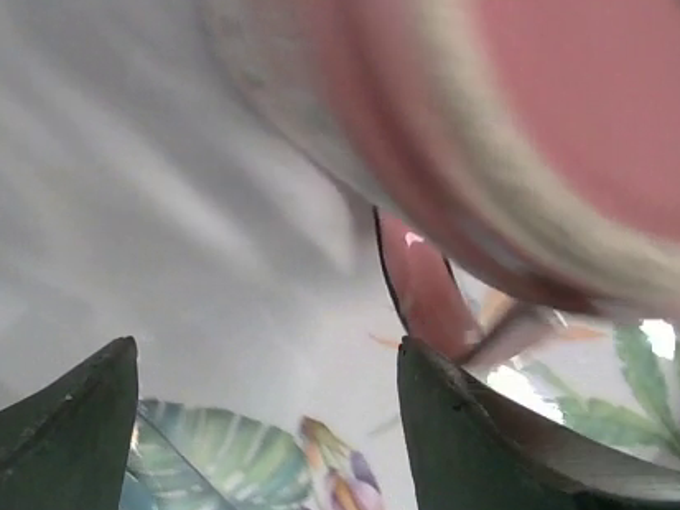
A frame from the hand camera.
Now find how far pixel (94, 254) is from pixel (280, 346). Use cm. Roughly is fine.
approx 6 centimetres
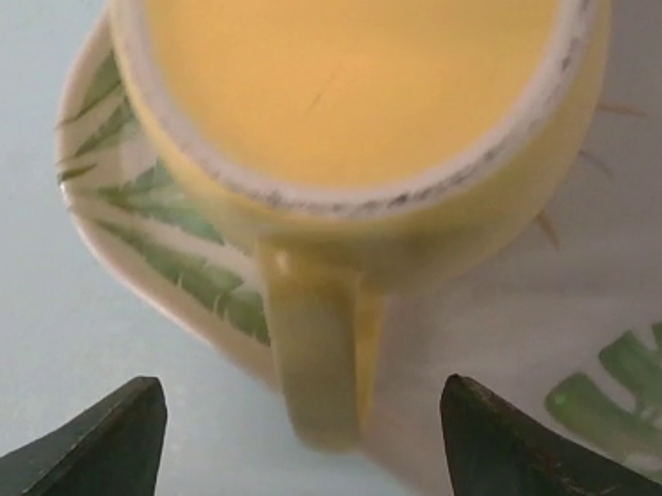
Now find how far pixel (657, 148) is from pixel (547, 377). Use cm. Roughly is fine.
approx 6 centimetres
